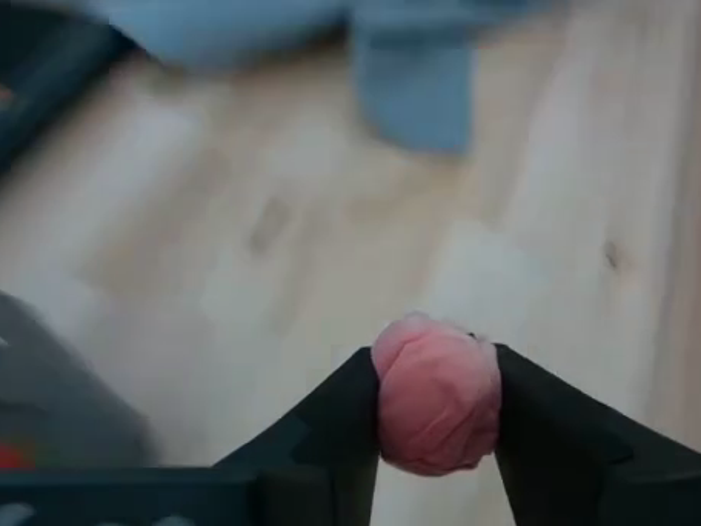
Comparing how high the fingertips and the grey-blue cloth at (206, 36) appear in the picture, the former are lower.
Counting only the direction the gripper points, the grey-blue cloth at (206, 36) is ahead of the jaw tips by 21.0 cm.
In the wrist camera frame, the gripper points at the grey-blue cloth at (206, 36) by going up.
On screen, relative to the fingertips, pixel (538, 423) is lower.
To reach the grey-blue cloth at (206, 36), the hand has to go left.
